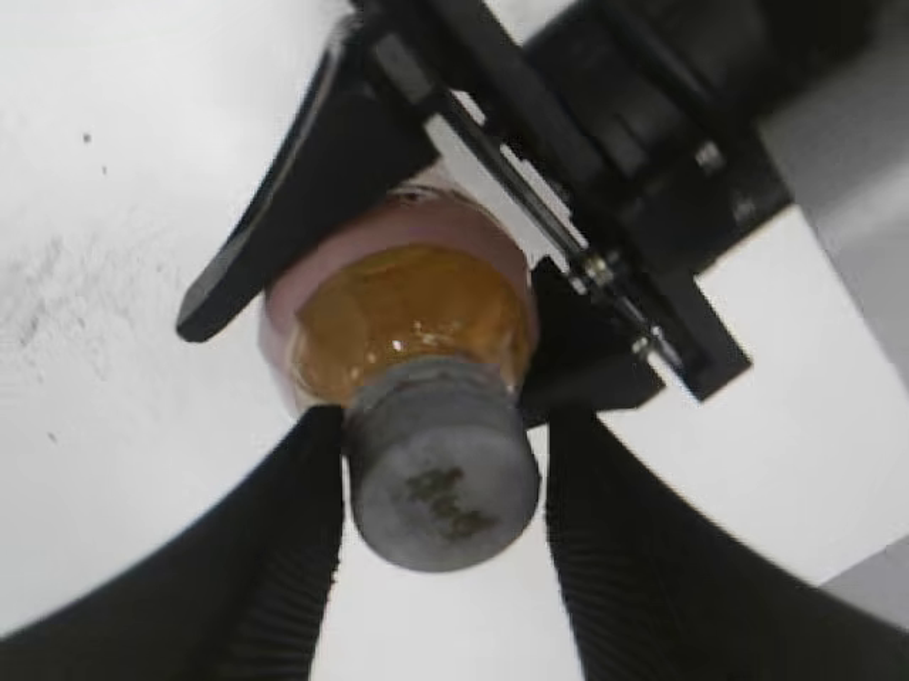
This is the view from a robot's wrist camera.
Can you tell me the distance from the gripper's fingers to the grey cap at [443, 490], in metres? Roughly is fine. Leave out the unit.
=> 0.02
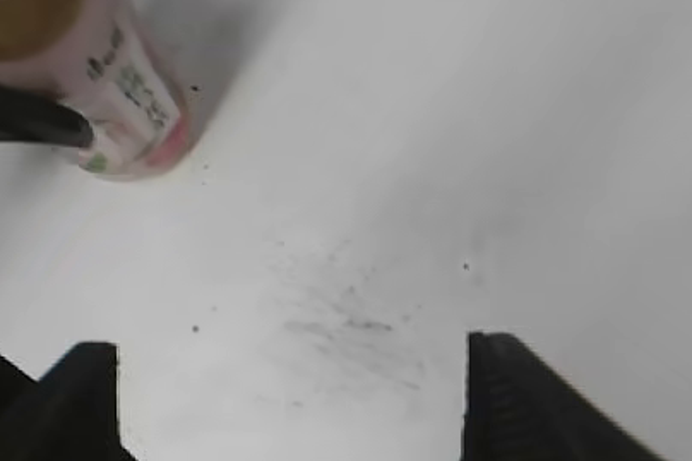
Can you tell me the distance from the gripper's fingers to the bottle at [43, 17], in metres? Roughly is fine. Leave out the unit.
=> 0.16
